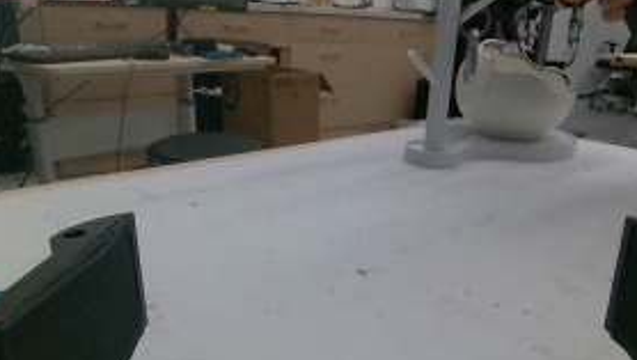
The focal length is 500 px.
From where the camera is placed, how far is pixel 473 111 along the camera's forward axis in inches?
22.62

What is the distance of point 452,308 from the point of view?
24.8 cm

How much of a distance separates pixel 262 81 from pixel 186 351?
2.040m

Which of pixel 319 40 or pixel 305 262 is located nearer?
pixel 305 262

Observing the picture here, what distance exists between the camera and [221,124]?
241.8cm

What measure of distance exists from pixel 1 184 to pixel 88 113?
0.691m

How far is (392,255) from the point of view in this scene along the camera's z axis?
305mm

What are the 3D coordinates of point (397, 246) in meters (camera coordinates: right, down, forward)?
(0.051, 0.043, 0.317)

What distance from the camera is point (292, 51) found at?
284.9 cm

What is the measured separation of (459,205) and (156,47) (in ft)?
4.776

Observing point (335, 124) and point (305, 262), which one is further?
point (335, 124)

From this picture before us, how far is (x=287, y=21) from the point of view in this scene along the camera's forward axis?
9.194 feet

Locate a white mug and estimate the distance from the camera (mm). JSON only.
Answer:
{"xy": [514, 90], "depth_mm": 535}

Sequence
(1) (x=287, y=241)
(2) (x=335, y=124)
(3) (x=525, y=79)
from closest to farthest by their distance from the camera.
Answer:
(1) (x=287, y=241), (3) (x=525, y=79), (2) (x=335, y=124)

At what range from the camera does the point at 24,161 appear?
87.78 inches

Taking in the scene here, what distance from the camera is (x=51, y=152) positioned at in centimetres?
173.1

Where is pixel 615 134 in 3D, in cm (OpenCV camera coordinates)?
(208.1, -32.0, 346.0)

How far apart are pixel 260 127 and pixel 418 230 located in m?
1.977
